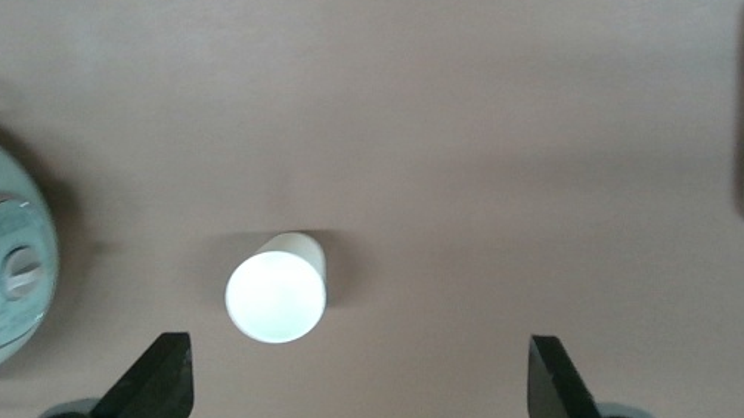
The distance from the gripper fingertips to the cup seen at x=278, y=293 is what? 30.2 cm
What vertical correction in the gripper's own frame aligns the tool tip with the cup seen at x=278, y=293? down: 7.6 cm
